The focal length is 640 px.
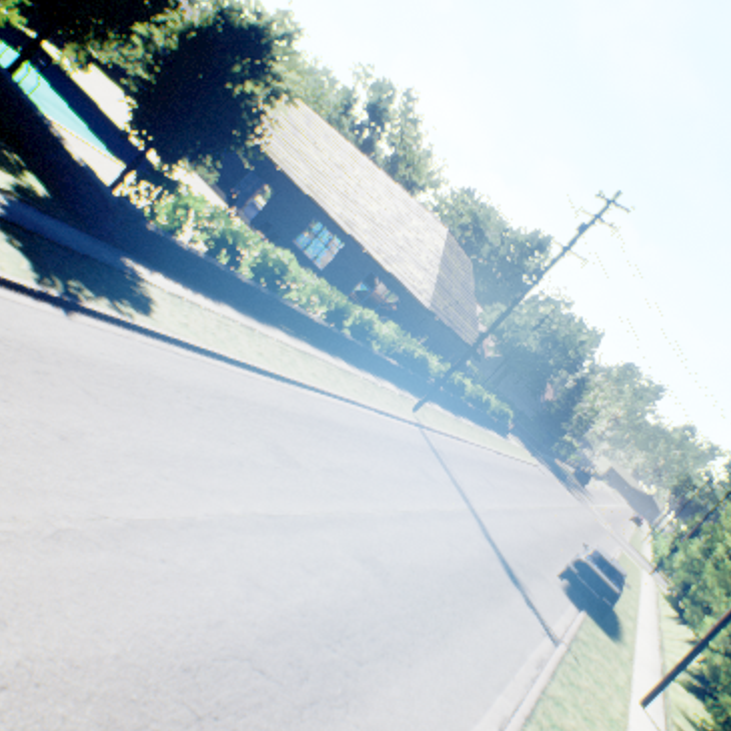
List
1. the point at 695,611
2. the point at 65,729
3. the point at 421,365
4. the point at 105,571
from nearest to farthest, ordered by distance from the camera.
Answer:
the point at 65,729 < the point at 105,571 < the point at 695,611 < the point at 421,365

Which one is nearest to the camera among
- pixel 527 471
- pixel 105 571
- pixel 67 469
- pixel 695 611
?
pixel 105 571

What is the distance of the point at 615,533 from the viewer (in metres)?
53.9

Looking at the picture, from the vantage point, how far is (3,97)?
669 inches

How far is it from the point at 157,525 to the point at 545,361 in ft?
212

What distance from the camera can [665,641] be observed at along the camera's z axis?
85.0 feet

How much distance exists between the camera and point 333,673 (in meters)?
7.52

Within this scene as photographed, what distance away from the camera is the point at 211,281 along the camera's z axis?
17537 mm

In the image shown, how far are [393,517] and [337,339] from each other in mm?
10883

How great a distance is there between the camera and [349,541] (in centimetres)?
1093

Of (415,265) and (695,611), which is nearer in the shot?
(695,611)

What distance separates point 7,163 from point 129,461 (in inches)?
363

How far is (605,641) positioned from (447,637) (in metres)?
9.91

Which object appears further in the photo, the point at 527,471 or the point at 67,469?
the point at 527,471

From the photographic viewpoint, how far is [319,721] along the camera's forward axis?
6678 mm

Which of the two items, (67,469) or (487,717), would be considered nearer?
(67,469)

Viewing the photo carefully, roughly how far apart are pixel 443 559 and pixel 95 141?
25.8m

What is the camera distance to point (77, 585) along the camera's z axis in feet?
19.8

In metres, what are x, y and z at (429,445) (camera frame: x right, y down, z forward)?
(2.44, 2.92, 23.24)

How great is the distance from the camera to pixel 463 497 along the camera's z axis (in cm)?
2021

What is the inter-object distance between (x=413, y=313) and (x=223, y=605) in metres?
27.2

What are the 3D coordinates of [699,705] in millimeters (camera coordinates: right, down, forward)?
(10930, 11166, 19430)

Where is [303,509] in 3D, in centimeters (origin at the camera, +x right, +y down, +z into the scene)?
(-92, 234, 1069)
